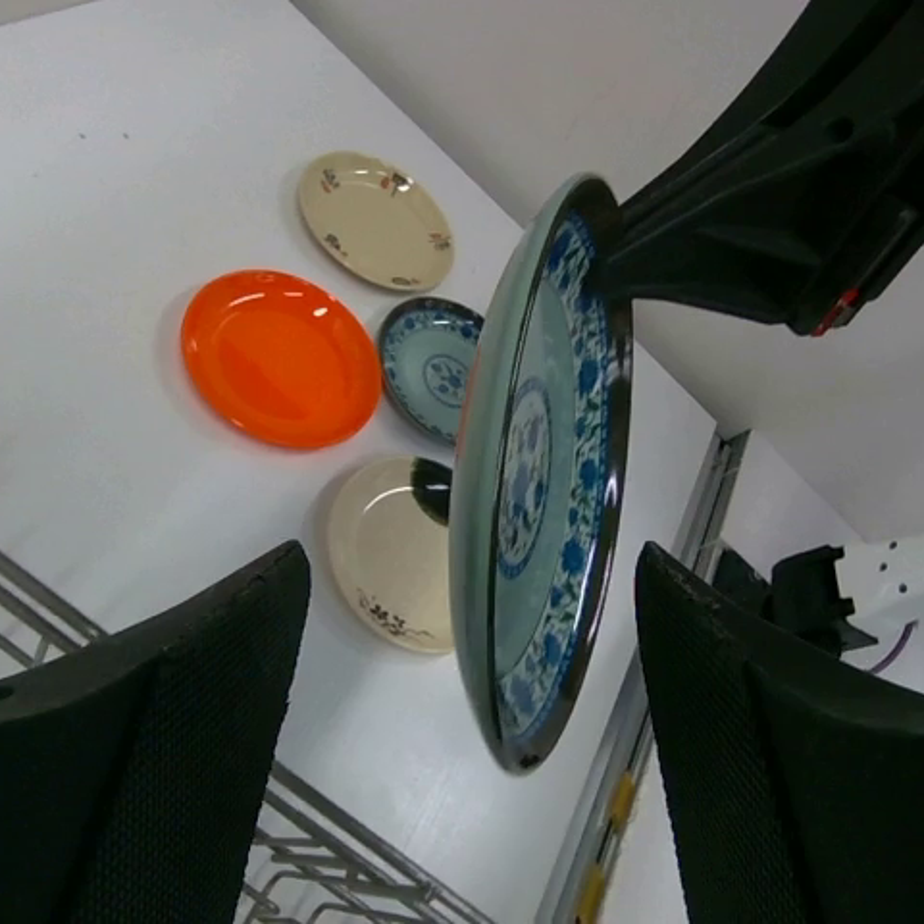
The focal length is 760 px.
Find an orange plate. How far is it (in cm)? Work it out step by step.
Pixel: (280, 357)
Opposite edges: (194, 297), (367, 420)
Size in pixels = √((367 − 194)² + (420 − 297)²) = 212 px
Real size ≈ 14.9 cm
Distance from the camera = focal length × real size ÷ size in pixels = 760 × 14.9 ÷ 212 = 53.4 cm
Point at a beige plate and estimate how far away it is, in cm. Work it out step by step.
Pixel: (374, 220)
Opposite edges: (306, 168), (445, 272)
Size in pixels = √((445 − 306)² + (272 − 168)²) = 174 px
Real size ≈ 15.1 cm
Distance from the camera = focal length × real size ÷ size in pixels = 760 × 15.1 ÷ 174 = 66.0 cm
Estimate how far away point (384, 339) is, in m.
0.625
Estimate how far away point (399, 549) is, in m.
0.554
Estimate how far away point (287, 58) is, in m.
0.723
